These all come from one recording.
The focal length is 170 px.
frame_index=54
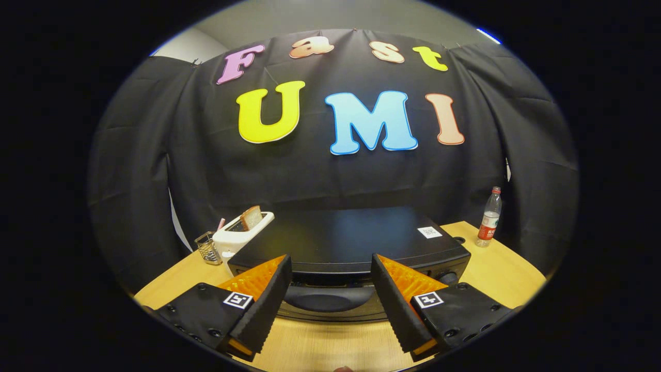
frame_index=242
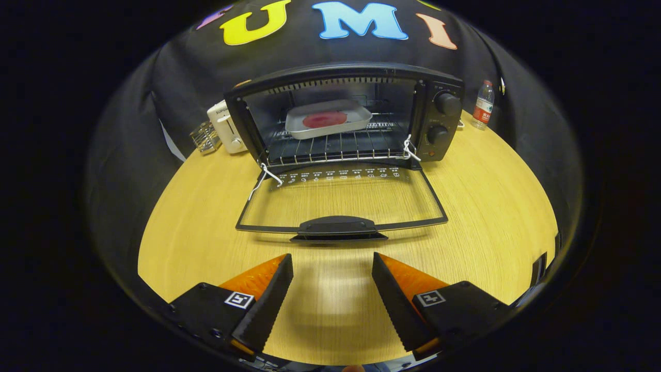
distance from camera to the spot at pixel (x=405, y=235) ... 0.19 m
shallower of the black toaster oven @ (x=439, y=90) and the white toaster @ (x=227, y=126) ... The black toaster oven
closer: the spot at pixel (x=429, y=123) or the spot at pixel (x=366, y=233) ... The spot at pixel (x=366, y=233)
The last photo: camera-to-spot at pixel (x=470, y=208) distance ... 0.20 m
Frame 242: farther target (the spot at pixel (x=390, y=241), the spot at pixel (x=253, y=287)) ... The spot at pixel (x=390, y=241)
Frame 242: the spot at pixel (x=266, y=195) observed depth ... 0.26 m
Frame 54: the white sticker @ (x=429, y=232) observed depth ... 0.23 m
